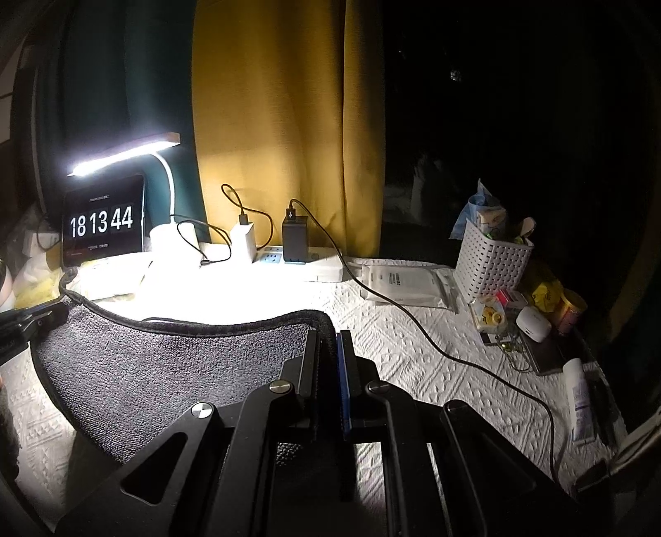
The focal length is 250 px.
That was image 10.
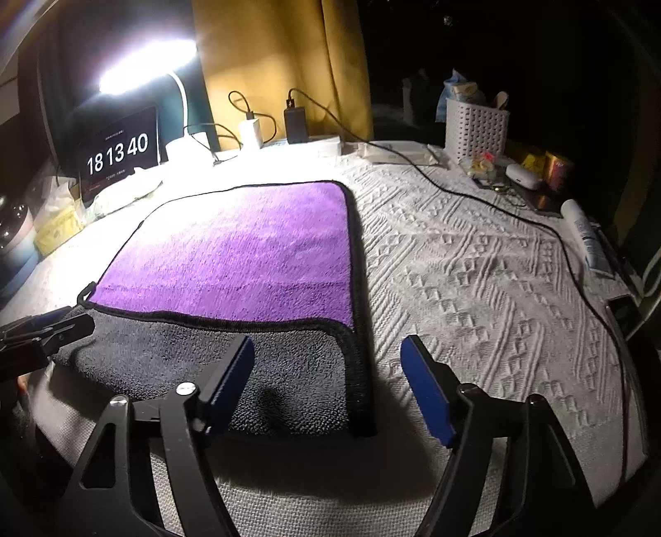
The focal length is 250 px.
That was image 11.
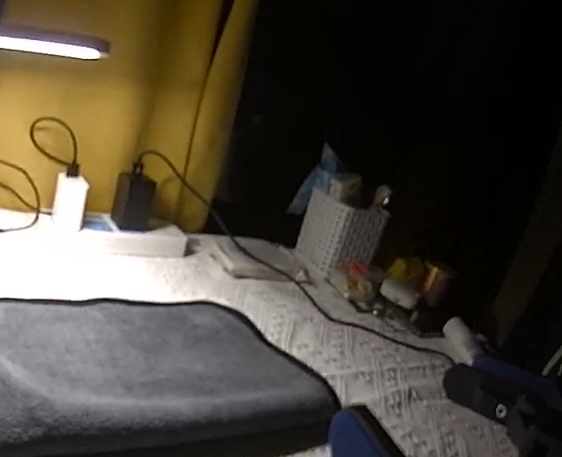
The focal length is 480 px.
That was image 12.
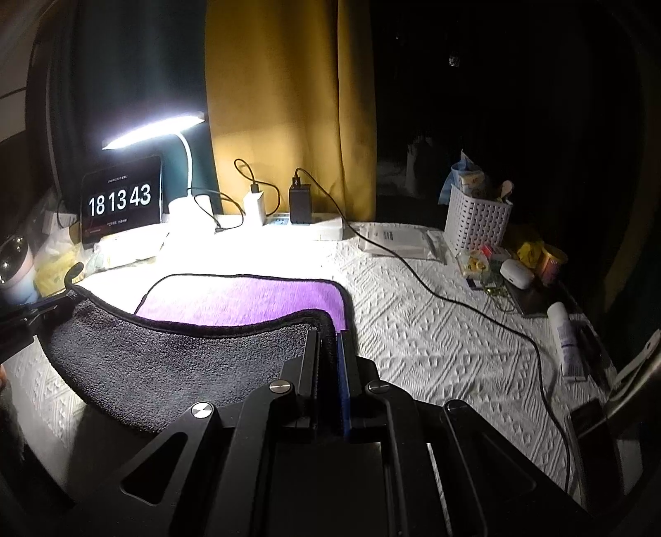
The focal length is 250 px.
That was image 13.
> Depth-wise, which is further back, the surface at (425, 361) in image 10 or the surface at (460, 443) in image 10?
surface at (425, 361) in image 10
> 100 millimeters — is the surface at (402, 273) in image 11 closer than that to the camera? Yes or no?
no
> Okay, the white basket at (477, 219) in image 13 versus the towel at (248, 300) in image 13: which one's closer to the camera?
towel
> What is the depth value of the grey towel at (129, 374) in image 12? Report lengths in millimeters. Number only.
343
